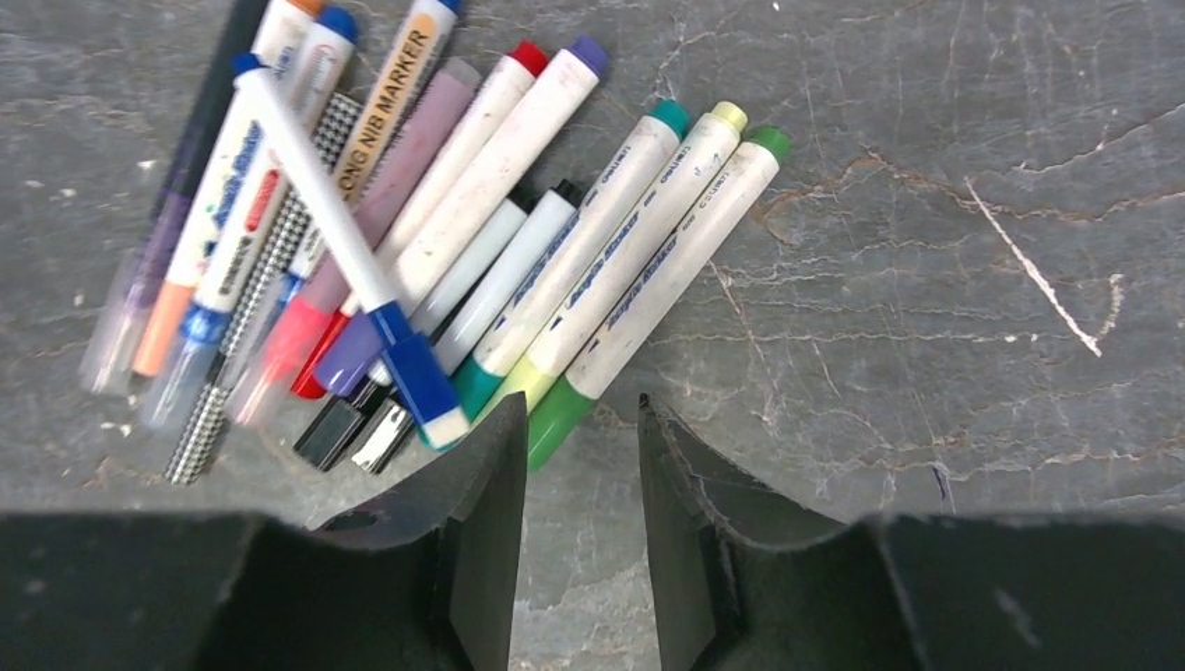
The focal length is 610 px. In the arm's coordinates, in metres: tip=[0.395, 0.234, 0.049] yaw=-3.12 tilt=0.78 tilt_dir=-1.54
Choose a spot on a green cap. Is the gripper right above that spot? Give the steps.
Green cap: pixel (561, 408)
Spot straight below the gripper: (585, 383)
Error right in the image ≈ -0.007 m
Error up in the image ≈ -0.008 m
Image right, in the arm's axes = (cos(yaw), sin(yaw)) = (cos(-3.12), sin(-3.12)) = (-1.000, -0.022)
Image up, in the arm's axes = (-sin(yaw), cos(yaw)) = (0.022, -1.000)
Move = error right · image right + error up · image up = -0.007 · (-1.000, -0.022) + (-0.008) · (0.022, -1.000) = (0.007, 0.008) m
Goal = tip + move = (0.395, 0.234) + (0.007, 0.008) = (0.402, 0.242) m
Length of the move = √(0.007² + 0.008²) = 0.011 m
Lined up (within 0.02 m)? 0.011 < 0.02, so yes
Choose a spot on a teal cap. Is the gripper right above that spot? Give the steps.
Teal cap: pixel (668, 112)
Spot straight below the gripper: (585, 383)
Error right in the image ≈ 0.024 m
Error up in the image ≈ 0.077 m
Image right, in the arm's axes = (cos(yaw), sin(yaw)) = (cos(-3.12), sin(-3.12)) = (-1.000, -0.022)
Image up, in the arm's axes = (-sin(yaw), cos(yaw)) = (0.022, -1.000)
Move = error right · image right + error up · image up = 0.024 · (-1.000, -0.022) + 0.077 · (0.022, -1.000) = (-0.022, -0.078) m
Goal = tip + move = (0.395, 0.234) + (-0.022, -0.078) = (0.373, 0.156) m
Length of the move = √((-0.022)² + (-0.078)²) = 0.081 m
Lined up (within 0.02 m)? 0.081 ≥ 0.02, so no
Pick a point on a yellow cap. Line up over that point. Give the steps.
Yellow cap: pixel (725, 111)
Spot straight below the gripper: (585, 383)
Error right in the image ≈ 0.040 m
Error up in the image ≈ 0.077 m
Image right, in the arm's axes = (cos(yaw), sin(yaw)) = (cos(-3.12), sin(-3.12)) = (-1.000, -0.022)
Image up, in the arm's axes = (-sin(yaw), cos(yaw)) = (0.022, -1.000)
Move = error right · image right + error up · image up = 0.040 · (-1.000, -0.022) + 0.077 · (0.022, -1.000) = (-0.038, -0.078) m
Goal = tip + move = (0.395, 0.234) + (-0.038, -0.078) = (0.357, 0.156) m
Length of the move = √((-0.038)² + (-0.078)²) = 0.087 m
Lined up before the move (within 0.02 m)? 0.087 ≥ 0.02, so no
